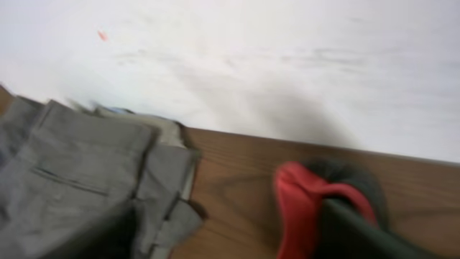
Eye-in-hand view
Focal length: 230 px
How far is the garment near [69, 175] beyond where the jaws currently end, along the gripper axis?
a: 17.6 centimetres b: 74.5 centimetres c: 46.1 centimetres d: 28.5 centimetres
a
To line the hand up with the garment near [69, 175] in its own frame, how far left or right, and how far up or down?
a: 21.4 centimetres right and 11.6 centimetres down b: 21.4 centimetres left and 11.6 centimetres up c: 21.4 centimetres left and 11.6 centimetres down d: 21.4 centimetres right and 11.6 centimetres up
c
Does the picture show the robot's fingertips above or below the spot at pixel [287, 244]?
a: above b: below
a
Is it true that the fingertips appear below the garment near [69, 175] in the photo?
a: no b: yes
b
